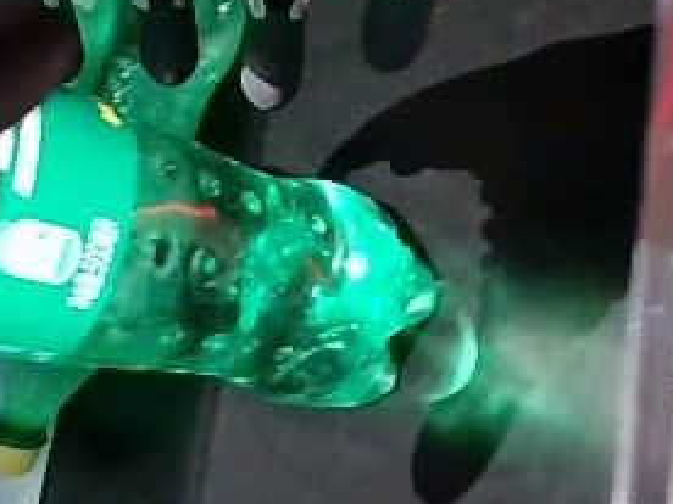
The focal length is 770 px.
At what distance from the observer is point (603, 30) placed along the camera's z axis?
27.0 cm

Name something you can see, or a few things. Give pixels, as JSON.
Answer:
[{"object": "upright green bottle", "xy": [198, 269]}]

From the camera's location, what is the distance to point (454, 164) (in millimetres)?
290

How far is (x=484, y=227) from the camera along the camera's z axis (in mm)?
280

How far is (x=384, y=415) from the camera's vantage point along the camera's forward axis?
0.29m
